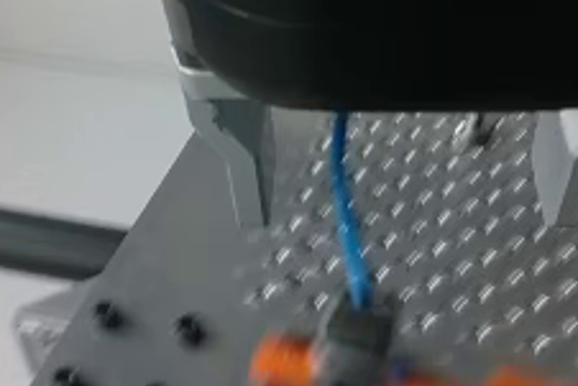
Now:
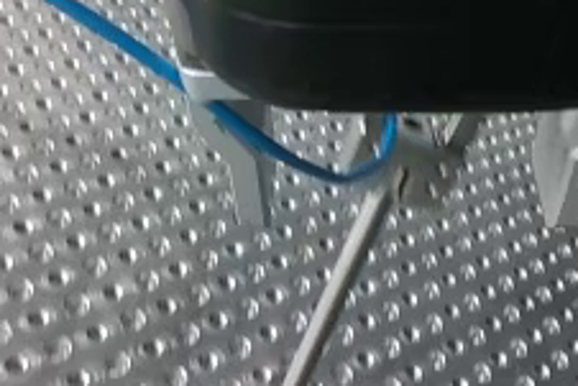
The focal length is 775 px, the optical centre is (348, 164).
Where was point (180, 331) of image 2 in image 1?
out of view
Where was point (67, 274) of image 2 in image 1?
out of view
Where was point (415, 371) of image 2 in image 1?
out of view
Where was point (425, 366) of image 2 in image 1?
out of view
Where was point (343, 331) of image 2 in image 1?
out of view
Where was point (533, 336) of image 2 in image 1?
out of view
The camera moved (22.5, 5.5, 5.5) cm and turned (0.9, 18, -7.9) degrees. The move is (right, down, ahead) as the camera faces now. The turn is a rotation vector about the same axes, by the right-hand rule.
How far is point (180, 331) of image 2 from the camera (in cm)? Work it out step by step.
In image 1: out of view, so can't triangulate
Depth by eye: about 29.1 cm
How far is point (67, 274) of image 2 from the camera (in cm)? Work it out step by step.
In image 1: out of view, so can't triangulate
Depth by eye: about 29.2 cm
